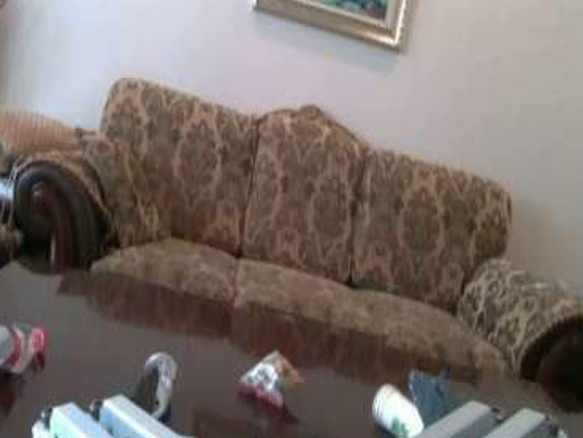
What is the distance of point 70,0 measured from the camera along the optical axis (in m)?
2.66

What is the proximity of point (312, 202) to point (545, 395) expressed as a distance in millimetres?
1262

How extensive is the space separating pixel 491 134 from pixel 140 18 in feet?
6.51

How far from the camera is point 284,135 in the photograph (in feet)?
8.44

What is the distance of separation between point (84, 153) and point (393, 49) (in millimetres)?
1685

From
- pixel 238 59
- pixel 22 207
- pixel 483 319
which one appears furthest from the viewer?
pixel 238 59

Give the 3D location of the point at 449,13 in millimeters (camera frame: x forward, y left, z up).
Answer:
(2849, -848, 837)

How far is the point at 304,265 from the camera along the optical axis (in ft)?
8.23

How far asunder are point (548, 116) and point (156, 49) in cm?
217.8

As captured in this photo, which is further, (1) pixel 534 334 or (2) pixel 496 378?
(1) pixel 534 334

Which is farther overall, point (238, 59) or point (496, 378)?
point (238, 59)

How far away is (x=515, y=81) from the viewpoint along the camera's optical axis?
114.77 inches

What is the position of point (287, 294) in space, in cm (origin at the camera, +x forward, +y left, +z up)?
(199.4, 1.9, -21.6)

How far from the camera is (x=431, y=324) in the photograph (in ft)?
7.10

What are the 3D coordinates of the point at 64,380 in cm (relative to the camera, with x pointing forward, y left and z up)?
(90.8, 41.5, -21.9)

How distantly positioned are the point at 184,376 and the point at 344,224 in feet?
5.28

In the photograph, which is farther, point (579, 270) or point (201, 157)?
point (579, 270)

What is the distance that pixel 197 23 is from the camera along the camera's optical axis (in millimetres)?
2733

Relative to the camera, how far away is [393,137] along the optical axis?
2.89 m

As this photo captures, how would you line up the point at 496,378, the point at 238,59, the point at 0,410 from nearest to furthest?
the point at 0,410 < the point at 496,378 < the point at 238,59

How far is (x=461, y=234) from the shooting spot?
260.2 centimetres

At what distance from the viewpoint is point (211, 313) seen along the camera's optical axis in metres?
1.44

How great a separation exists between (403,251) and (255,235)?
28.39 inches
